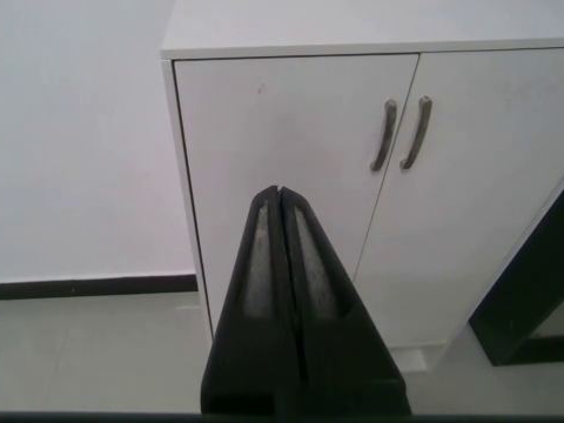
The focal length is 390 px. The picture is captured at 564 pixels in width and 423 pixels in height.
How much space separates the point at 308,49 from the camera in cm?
35.1

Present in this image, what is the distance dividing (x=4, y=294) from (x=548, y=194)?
1.148 m

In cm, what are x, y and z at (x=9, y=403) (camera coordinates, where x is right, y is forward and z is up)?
(-57.3, 75.3, -40.6)

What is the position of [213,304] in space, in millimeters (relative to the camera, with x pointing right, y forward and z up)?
(-111, 605, -149)

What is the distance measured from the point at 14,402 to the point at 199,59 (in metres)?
0.854

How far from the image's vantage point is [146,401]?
800mm

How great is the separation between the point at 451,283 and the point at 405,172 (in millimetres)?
276

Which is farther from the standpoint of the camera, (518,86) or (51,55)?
(51,55)

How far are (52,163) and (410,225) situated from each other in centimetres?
63.9

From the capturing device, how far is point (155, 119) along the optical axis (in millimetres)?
662

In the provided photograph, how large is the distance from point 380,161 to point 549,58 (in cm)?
18.1

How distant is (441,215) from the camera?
0.537 meters

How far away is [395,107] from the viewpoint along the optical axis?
0.406 meters

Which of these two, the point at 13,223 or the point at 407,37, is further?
the point at 13,223

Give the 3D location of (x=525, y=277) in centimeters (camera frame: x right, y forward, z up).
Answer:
(47.7, 79.7, -13.1)

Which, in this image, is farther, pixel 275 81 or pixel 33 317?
pixel 33 317

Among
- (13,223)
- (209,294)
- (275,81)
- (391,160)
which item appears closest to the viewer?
(275,81)

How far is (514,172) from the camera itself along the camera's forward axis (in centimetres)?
49.8

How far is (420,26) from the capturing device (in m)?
0.385

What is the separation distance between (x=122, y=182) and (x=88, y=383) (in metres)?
0.461

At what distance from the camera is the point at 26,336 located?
2.870ft

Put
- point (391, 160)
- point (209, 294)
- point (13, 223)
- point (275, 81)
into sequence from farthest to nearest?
point (13, 223)
point (209, 294)
point (391, 160)
point (275, 81)

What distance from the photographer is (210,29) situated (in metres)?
0.359
